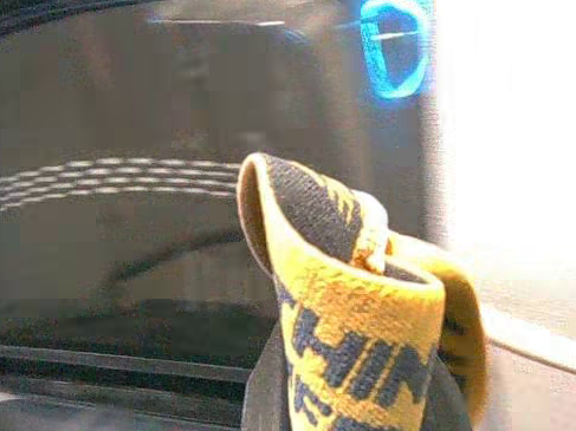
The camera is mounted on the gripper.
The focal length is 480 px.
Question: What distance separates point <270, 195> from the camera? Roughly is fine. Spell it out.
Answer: seven centimetres

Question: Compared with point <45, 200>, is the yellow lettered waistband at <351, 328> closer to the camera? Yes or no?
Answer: yes

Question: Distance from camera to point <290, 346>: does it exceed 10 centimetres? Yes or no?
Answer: no

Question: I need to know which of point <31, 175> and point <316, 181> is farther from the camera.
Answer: point <31, 175>

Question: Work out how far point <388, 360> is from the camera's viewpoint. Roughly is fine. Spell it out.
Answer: six centimetres

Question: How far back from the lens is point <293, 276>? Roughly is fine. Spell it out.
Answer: six centimetres

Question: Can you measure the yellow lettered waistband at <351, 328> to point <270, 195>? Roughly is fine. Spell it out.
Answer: two centimetres

